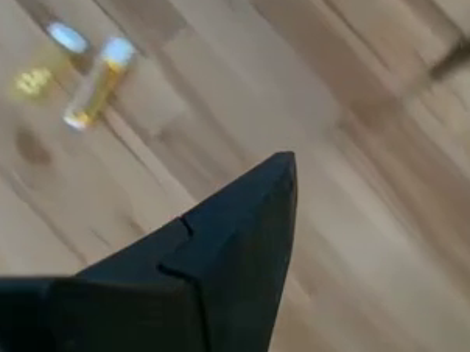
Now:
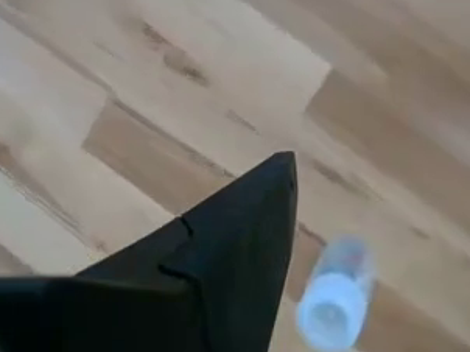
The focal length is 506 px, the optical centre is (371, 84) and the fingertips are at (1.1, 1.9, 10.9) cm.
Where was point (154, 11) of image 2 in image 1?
[143, 214]
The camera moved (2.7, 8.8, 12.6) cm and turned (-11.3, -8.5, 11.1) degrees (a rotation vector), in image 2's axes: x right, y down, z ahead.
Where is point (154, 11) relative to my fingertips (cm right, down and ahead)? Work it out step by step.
Same point in image 1: (143, 214)
Lens distortion: small
Without the rotation = (143, 214) rotated by (11.3, 8.5, -11.1) degrees = (251, 139)
Parallax in y = 139 - 11 = 128 px
Pixels from centre = 139 - 84 = 55 px
Depth = (focal length * move down - pixels from centre * move ahead) / parallax = (506 * 8.8 - 55 * 12.6) / 128 = (4452.8 - 693) / 128 = 3759.8 / 128 = 29.4 cm
Right of the camera = (x - centre x) * depth / focal length = (154 - 371) * 29.4 / 506 = -12.6 cm
Down from the camera = (y - centre y) * depth / focal length = (11 - 84) * 29.4 / 506 = -4.2 cm
From the fingertips = (right, down, depth) - fingertips = (-12.6, -4.2, 29.4) - (1.1, 1.9, 10.9) = (-13.7, -6.1, 18.5) cm
Between the fingers? no
